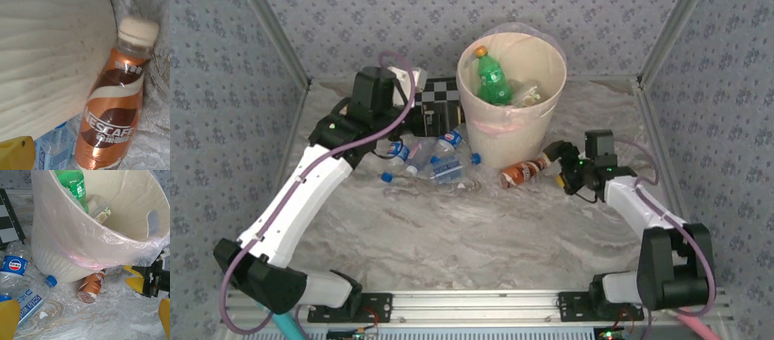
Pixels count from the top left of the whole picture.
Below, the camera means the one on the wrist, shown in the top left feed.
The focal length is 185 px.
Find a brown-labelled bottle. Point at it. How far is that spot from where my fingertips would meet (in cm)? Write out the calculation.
Where the fingertips would meet: at (108, 143), depth ≈ 9.3 cm
Brown-labelled bottle: at (113, 111), depth ≈ 16.1 cm
Ahead = object depth - fingertip depth = 16.1 - 9.3 = 6.8 cm
Right of the fingertips ≈ 0.4 cm
Down from the fingertips ≈ -0.3 cm
Distance = sqrt(ahead^2 + right^2 + down^2) = sqrt(6.8^2 + 0.4^2 + (-0.3)^2) = 6.8 cm
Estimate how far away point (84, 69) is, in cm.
17.6
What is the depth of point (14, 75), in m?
0.125
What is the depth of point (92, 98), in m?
0.173
